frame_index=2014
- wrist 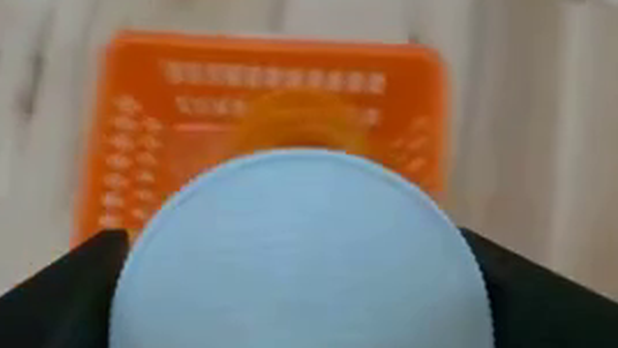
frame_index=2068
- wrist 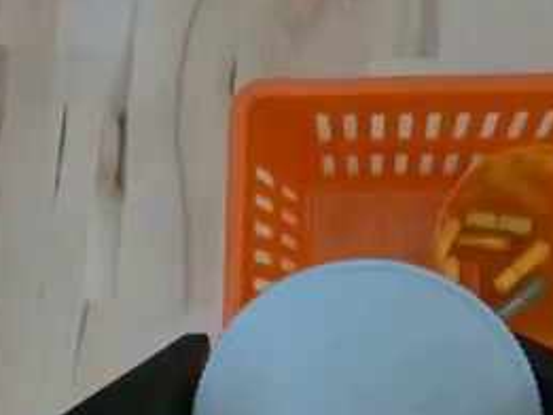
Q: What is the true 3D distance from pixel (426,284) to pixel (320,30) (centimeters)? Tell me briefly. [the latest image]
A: I get 15.6 centimetres.
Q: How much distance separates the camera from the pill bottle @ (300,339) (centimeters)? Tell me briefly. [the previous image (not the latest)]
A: 8.6 centimetres.
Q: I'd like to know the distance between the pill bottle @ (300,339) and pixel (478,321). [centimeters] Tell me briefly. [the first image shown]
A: Close to 2.1 centimetres.
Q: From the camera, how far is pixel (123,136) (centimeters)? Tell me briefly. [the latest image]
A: Depth: 22.9 centimetres.
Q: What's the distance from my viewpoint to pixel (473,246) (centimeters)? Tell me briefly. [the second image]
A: Its depth is about 20.0 centimetres.
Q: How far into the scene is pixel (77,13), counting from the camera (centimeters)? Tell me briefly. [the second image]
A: 23.9 centimetres from the camera.
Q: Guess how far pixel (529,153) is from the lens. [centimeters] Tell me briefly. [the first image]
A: It's about 29.0 centimetres away.
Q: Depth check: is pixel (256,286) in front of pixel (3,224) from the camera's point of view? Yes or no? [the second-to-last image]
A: Yes.
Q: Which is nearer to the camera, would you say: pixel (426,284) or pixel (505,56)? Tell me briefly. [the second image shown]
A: Looks like pixel (426,284).
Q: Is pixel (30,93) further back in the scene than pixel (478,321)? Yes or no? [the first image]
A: Yes.
